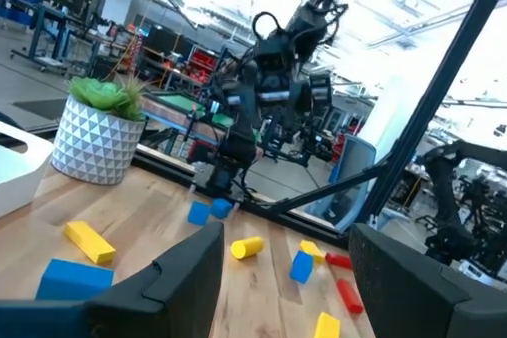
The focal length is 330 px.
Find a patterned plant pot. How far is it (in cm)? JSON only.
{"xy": [97, 136], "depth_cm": 54.1}
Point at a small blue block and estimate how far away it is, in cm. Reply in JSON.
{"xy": [304, 259], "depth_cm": 58.2}
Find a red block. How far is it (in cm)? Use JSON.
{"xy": [348, 291], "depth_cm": 57.5}
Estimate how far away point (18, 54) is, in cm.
498.8
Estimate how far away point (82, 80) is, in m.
0.545
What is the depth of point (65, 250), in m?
0.385
